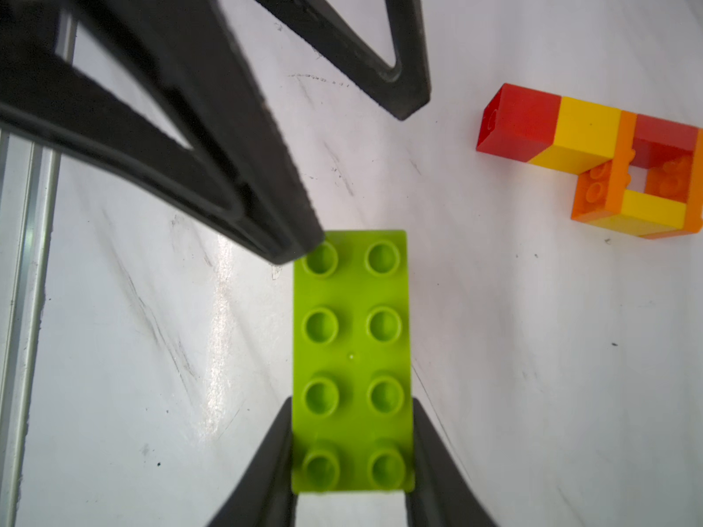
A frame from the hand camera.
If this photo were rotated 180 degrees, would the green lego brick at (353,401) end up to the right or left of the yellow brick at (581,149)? right
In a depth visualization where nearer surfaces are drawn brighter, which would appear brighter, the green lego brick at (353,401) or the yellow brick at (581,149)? the green lego brick
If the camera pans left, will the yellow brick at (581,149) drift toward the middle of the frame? no
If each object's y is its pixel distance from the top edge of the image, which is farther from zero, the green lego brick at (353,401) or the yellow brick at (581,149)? the green lego brick
